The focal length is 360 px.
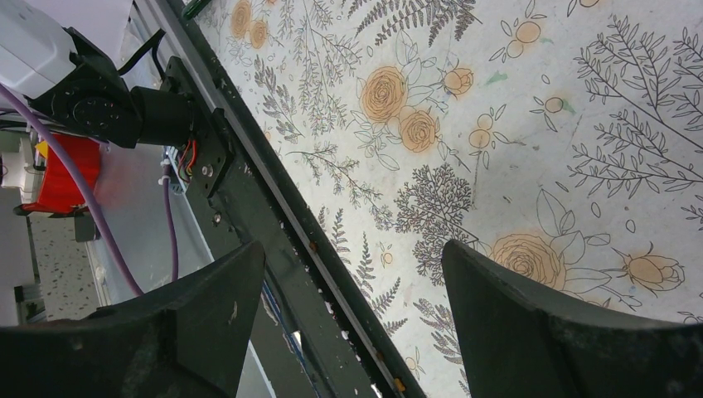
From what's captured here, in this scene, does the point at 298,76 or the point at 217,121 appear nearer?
the point at 298,76

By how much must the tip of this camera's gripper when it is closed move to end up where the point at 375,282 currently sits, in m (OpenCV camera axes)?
(0.016, 0.040, 0.115)

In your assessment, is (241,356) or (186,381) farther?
(241,356)

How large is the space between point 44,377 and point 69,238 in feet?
8.717

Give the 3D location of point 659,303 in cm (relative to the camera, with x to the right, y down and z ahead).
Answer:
(13.7, 4.5, 15.9)

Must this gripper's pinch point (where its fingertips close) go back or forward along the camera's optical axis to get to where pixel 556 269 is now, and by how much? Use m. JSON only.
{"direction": "forward", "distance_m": 0.037}

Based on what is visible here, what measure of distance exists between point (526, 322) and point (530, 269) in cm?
13.2

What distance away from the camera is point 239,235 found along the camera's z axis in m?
0.375

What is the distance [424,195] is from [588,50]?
0.380 ft

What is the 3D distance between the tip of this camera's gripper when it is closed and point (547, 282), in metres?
0.113

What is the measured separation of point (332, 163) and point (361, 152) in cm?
3.1

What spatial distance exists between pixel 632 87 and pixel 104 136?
425 millimetres

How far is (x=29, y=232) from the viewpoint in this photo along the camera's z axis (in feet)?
6.682

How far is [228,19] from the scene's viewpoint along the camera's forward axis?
38.9 cm

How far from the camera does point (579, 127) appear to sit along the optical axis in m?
0.178

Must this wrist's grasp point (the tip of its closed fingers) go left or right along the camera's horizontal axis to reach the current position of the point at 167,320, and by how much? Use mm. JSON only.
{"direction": "left", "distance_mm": 38}

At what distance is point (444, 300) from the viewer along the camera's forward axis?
0.748ft

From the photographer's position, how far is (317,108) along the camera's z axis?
0.986ft

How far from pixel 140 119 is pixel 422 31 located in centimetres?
30.1

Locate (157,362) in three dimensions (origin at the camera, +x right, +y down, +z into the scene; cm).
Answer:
(-3.9, 3.1, 7.0)

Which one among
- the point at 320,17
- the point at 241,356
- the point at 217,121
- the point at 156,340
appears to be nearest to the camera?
the point at 156,340

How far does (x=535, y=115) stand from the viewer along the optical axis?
0.626ft

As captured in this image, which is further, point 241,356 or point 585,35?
point 585,35

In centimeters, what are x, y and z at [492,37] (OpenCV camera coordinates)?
(7.9, -9.5, 20.5)

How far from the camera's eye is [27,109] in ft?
1.014

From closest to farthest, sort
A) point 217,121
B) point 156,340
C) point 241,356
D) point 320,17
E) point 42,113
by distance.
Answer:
point 156,340 < point 241,356 < point 320,17 < point 42,113 < point 217,121

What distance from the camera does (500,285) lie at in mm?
93
